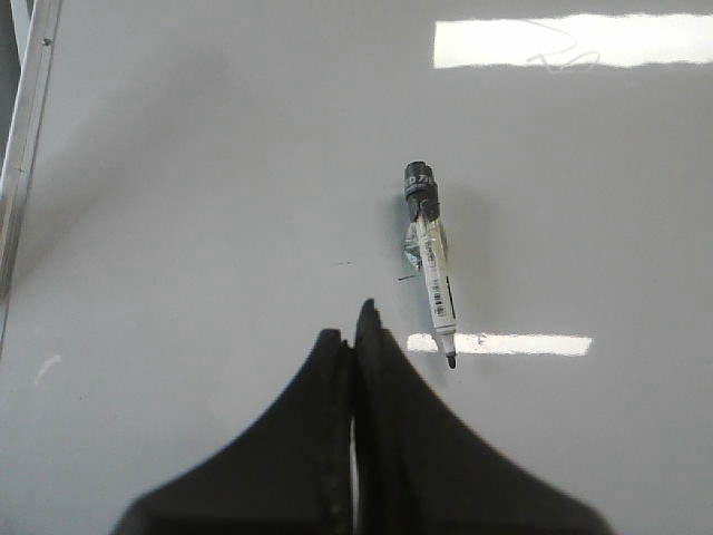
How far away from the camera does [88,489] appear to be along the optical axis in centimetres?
34.5

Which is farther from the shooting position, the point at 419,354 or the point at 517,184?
the point at 517,184

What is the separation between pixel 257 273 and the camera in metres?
0.38

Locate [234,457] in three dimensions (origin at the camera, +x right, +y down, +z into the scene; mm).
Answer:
(-15, 25, 66)

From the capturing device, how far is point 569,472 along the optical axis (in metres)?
0.35

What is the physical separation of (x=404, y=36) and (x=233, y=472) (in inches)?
15.99

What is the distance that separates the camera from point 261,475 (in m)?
0.06

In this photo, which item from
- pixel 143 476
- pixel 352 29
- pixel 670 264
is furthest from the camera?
pixel 352 29

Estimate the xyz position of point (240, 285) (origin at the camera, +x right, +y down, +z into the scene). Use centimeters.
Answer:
(-8.0, 2.8, 37.6)

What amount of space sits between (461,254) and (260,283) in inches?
5.54

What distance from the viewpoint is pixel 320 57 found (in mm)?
416

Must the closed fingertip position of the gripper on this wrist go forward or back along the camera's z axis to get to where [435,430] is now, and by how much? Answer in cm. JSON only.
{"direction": "back", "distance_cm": 4.2}

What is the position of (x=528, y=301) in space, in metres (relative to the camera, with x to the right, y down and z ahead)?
(0.116, 0.038, 0.374)

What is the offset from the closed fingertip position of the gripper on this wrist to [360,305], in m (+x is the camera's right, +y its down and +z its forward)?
(0.003, 0.008, 0.257)

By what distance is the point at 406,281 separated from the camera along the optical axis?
37.7cm

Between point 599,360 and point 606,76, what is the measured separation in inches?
8.23

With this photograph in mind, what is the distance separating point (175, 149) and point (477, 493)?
381 mm

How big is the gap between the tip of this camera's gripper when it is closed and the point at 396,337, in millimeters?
252

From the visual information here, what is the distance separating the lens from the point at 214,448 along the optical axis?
0.35m

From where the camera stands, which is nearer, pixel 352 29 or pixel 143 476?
pixel 143 476

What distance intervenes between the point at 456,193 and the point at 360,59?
126 millimetres

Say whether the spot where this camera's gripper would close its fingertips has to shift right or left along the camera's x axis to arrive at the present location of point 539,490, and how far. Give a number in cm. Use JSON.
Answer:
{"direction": "right", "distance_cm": 2.0}

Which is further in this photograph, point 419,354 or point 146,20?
point 146,20

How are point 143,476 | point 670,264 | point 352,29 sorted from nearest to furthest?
point 143,476 → point 670,264 → point 352,29

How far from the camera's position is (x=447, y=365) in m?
0.36

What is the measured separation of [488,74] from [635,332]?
0.21 metres

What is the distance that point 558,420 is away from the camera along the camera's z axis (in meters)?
0.35
